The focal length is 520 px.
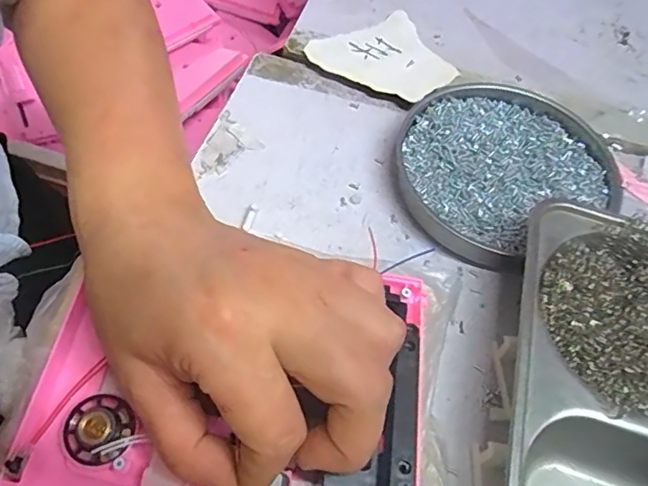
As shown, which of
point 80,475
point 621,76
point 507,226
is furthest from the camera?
point 621,76

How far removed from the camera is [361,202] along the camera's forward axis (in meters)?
0.335

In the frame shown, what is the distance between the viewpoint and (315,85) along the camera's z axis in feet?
1.277

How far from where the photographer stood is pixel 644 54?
434 mm

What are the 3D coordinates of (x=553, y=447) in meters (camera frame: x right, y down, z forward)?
(0.106, 0.095, 0.247)

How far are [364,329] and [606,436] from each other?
0.477 ft

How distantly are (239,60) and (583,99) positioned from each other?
492 mm

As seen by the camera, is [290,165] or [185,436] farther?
[290,165]

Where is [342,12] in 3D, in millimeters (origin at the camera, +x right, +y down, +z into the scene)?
(15, -190, 431)

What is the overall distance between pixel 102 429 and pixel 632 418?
0.230 m

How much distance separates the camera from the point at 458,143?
0.357m

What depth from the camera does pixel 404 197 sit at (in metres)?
0.332

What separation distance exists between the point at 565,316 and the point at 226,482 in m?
0.181

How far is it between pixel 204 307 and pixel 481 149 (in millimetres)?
259

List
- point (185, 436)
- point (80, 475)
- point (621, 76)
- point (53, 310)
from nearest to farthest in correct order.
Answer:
point (185, 436) → point (80, 475) → point (53, 310) → point (621, 76)

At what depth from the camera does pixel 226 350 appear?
0.525 feet

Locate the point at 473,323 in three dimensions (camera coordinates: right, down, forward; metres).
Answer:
(0.085, 0.046, 0.301)

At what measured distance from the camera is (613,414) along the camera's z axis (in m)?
0.237

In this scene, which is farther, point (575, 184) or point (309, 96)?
point (309, 96)

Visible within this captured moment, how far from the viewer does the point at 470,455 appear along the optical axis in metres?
0.256

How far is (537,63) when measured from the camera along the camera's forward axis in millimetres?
416

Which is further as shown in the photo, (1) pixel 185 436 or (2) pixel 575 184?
(2) pixel 575 184

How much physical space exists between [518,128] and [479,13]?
0.137 m
